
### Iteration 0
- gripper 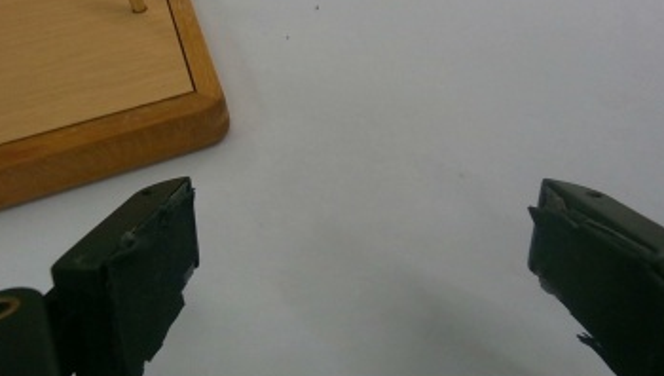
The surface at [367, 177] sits 151 mm from the camera.
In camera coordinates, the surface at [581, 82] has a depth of 180 mm.

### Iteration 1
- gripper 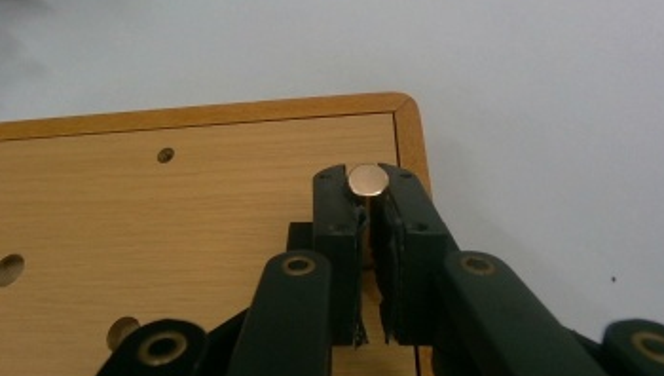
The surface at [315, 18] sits 230 mm from the camera.
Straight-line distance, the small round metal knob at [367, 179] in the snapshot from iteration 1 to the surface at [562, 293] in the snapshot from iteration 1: 95 mm.
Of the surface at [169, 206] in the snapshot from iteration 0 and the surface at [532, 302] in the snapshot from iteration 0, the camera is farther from the surface at [532, 302] in the snapshot from iteration 0.
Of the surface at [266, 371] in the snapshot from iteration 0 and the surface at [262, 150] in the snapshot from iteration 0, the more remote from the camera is the surface at [262, 150] in the snapshot from iteration 0.
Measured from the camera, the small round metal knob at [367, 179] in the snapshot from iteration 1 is 95 mm away.
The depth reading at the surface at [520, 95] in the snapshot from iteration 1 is 192 mm.
